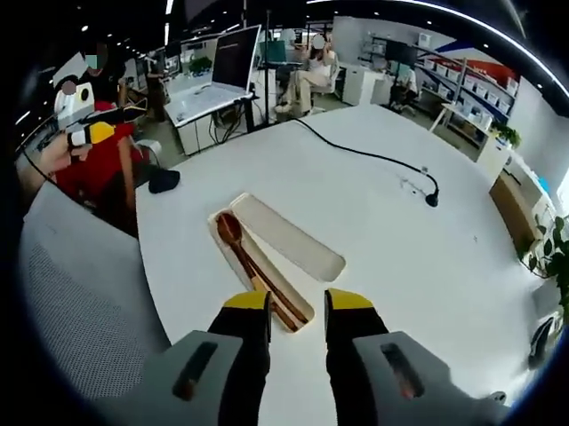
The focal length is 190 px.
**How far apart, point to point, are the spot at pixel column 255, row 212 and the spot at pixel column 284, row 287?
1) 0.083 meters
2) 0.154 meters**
2

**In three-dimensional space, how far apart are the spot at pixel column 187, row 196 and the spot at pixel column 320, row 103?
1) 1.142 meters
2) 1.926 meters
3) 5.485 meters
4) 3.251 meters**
4

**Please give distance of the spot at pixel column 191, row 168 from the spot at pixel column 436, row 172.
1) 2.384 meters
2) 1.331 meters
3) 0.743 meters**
3

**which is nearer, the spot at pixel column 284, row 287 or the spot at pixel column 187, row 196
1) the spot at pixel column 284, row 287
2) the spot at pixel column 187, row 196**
1

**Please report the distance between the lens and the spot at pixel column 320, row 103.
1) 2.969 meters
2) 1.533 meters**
1

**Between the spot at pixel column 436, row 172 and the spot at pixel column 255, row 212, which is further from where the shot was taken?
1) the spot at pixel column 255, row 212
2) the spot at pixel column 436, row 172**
2

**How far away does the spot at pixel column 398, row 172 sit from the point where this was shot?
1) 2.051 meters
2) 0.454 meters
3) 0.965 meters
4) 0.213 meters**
2

